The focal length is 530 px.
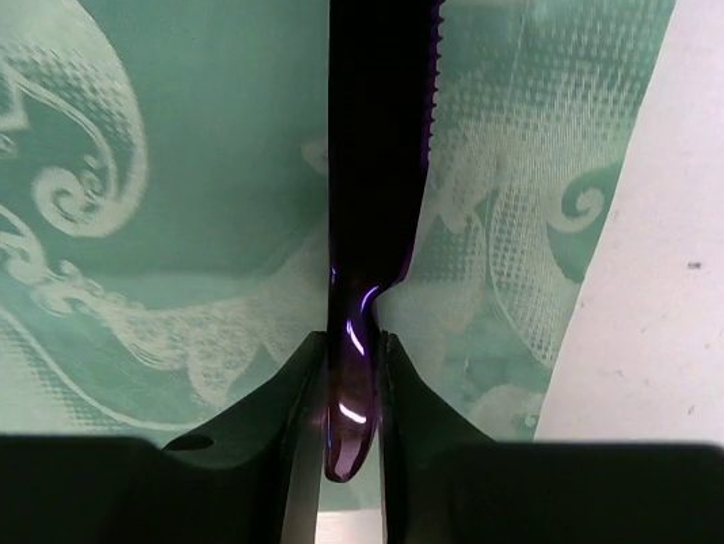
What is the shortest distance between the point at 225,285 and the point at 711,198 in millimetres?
135

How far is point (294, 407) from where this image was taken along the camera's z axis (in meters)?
0.090

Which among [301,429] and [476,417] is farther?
[476,417]

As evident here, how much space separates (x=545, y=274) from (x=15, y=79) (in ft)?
0.457

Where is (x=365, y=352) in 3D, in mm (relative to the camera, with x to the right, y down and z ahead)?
(1, 23, 151)

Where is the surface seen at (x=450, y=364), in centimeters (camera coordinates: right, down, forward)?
(2.9, 3.0, 17.4)

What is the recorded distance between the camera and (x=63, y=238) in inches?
5.44

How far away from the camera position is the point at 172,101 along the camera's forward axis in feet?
0.391

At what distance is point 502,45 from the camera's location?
0.376 feet

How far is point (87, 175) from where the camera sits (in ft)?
0.422

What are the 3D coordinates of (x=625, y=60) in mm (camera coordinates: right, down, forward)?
(59, -47, 117)

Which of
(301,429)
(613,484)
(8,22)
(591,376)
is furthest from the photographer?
(591,376)

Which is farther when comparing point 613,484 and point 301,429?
point 301,429

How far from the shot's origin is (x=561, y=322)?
165 mm

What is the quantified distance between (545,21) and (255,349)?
0.389ft

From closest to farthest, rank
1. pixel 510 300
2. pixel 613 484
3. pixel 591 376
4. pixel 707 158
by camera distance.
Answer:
1. pixel 613 484
2. pixel 707 158
3. pixel 510 300
4. pixel 591 376

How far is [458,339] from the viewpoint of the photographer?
16.7cm

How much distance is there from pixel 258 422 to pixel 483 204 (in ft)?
0.275

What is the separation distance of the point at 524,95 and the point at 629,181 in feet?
0.130

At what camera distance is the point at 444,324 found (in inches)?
6.44

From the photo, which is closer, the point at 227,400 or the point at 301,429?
the point at 301,429

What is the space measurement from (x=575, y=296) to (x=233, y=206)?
103 mm

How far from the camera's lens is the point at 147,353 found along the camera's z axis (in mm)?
164
